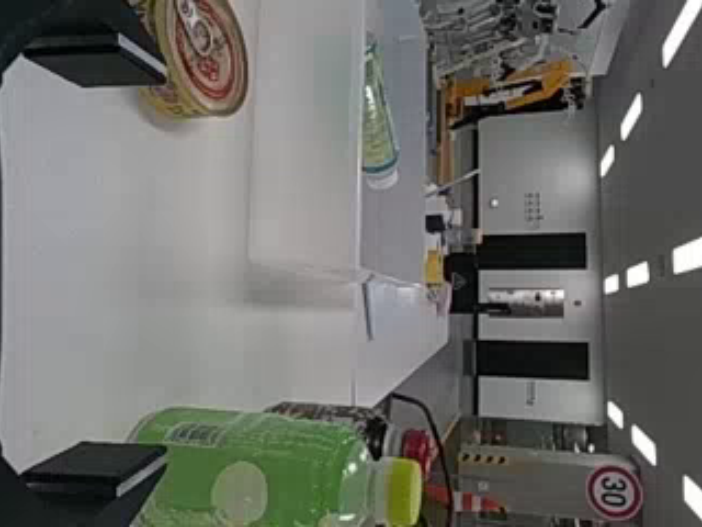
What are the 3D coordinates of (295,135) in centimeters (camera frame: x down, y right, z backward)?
(-9.6, -4.1, -36.0)

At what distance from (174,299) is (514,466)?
6.953 meters

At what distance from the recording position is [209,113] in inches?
11.38

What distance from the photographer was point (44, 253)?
215mm

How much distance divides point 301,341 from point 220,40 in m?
0.274

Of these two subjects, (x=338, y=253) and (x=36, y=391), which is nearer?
(x=36, y=391)

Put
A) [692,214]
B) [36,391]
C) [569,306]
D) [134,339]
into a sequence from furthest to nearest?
[569,306]
[692,214]
[134,339]
[36,391]

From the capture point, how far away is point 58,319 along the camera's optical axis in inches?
8.72

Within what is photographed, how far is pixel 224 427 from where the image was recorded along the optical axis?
253 mm

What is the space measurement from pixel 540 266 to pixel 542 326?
934mm

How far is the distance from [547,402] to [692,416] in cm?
303.9

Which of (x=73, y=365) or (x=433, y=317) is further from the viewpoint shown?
(x=433, y=317)

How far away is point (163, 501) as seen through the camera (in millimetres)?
241

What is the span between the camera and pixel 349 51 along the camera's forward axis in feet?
1.147

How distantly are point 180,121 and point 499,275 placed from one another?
763.1 centimetres

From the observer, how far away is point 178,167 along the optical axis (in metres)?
0.297

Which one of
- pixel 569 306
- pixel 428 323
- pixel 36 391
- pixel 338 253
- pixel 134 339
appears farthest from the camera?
pixel 569 306

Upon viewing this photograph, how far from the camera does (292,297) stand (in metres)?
0.451

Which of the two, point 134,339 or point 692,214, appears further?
point 692,214

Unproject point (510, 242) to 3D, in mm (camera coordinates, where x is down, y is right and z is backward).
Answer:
(-335, 2554, -7423)

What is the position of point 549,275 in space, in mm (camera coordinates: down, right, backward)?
(189, 3104, -7165)

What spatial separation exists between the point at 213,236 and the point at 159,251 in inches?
2.12

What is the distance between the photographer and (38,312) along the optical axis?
0.698 ft
